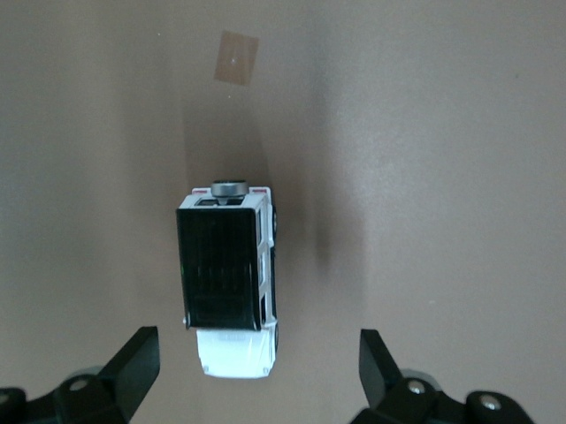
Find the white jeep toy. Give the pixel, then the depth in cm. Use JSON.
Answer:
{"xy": [227, 282], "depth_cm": 18.9}

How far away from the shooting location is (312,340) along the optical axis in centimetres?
24.4

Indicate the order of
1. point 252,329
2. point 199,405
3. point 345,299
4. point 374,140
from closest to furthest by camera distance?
point 252,329 → point 374,140 → point 345,299 → point 199,405

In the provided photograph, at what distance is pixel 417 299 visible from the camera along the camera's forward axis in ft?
0.77

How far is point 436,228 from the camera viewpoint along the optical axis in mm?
224

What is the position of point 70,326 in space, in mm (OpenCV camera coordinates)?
(-161, 85, 254)

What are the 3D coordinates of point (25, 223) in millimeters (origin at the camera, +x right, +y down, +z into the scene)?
(-184, 7, 240)

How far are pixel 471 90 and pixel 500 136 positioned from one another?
3.4 centimetres

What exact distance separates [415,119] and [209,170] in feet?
0.44

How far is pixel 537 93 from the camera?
0.20m

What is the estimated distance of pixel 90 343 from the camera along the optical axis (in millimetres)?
255

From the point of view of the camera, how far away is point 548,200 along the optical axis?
216 mm

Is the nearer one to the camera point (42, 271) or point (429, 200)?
point (429, 200)

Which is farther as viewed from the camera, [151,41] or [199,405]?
[199,405]

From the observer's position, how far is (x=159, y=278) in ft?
0.79

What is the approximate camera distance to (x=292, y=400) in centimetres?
25.5

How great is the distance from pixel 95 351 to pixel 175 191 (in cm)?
14.1

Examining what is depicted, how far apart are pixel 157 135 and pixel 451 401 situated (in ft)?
0.69
